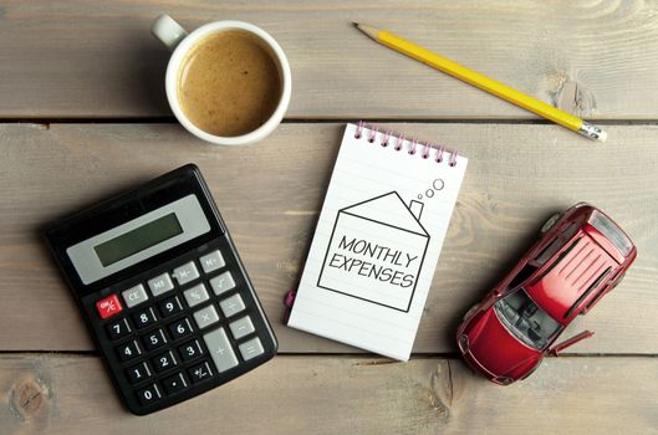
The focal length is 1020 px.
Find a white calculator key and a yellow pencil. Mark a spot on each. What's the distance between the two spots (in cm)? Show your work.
White calculator key: at (220, 349), depth ≈ 66.7 cm
Yellow pencil: at (484, 82), depth ≈ 67.7 cm
Gap across the image ≈ 24.7 cm
Depth gap = 67.7 − 66.7 = 1.0 cm
Distance = √(gap across the image² + depth gap²) = √(24.7² + 1.0²) = 24.7 cm
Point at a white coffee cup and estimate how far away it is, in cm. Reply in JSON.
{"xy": [179, 55], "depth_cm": 63.7}
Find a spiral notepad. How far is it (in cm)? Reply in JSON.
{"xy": [378, 240], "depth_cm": 68.5}
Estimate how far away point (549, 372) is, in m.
0.690
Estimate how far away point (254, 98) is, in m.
0.649
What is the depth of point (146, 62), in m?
0.680
